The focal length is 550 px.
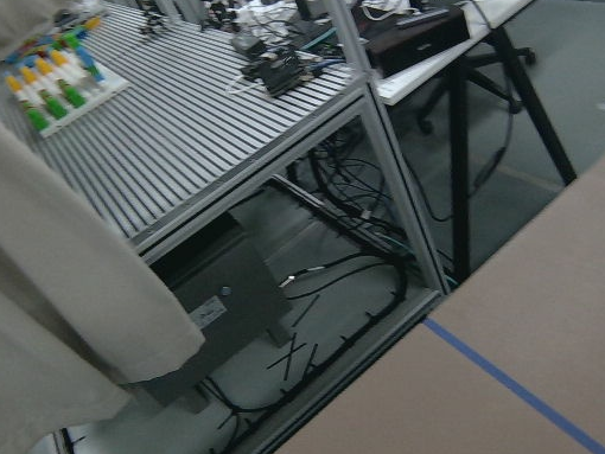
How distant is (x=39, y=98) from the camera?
1.86 m

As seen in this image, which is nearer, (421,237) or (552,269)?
(552,269)

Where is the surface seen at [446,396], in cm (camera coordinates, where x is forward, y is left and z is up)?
(51.6, -13.5, -15.9)

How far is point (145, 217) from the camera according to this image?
1.07 meters

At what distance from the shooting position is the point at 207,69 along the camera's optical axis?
155.4 cm

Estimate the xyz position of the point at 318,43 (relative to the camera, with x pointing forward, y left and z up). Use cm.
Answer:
(139.0, -4.1, 46.9)

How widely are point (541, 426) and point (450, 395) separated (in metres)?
0.08

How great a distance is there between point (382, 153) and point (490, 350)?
0.79m

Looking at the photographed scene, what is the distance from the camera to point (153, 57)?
72.24 inches

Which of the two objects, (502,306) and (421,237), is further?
(421,237)

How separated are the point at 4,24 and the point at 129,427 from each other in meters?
2.21

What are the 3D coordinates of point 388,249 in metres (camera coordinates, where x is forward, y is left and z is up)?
(1.689, -0.265, -0.069)

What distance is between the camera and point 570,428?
0.45 m

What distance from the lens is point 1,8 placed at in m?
2.78

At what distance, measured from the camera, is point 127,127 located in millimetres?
1458

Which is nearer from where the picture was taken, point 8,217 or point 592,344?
point 592,344

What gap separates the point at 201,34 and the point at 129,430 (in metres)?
1.26

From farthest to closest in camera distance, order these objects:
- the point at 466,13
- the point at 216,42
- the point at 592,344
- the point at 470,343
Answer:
the point at 216,42 > the point at 466,13 > the point at 470,343 > the point at 592,344

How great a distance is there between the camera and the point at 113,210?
114.4 centimetres

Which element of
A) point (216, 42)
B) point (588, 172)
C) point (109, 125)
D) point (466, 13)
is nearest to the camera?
point (588, 172)

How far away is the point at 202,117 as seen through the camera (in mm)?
1315

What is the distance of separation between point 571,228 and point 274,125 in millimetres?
684

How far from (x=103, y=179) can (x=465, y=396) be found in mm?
1005
